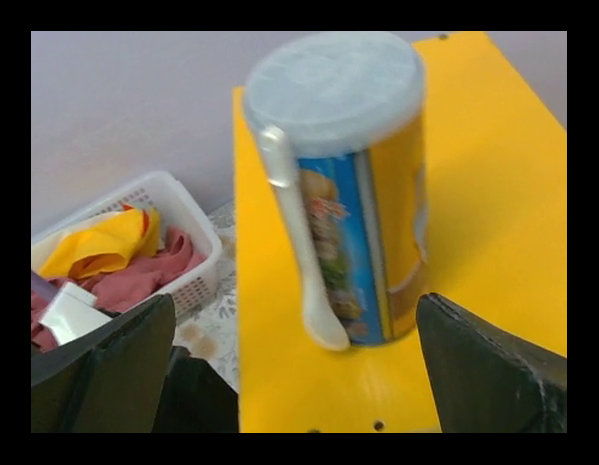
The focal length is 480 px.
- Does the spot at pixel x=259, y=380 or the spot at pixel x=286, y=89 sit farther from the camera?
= spot at pixel x=259, y=380
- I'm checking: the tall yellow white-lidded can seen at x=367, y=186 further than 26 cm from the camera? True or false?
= False
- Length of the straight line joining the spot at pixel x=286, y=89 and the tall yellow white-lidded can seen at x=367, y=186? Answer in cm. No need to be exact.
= 5
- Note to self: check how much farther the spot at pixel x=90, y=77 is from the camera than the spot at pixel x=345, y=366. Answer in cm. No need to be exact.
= 44
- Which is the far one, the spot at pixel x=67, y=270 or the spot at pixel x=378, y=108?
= spot at pixel x=67, y=270
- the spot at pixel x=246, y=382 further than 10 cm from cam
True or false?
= True
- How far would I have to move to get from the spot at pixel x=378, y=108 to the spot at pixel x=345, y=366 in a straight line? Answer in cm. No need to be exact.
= 14
